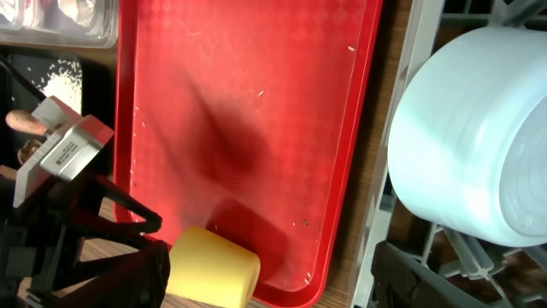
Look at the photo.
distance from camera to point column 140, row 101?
356mm.

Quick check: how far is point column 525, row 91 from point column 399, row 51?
141mm.

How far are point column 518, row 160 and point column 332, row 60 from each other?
174mm.

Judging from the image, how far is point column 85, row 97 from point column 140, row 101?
67mm.

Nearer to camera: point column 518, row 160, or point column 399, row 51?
Point column 518, row 160.

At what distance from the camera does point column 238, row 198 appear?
314mm.

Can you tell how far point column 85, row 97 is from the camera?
347mm.

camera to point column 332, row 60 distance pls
256mm.

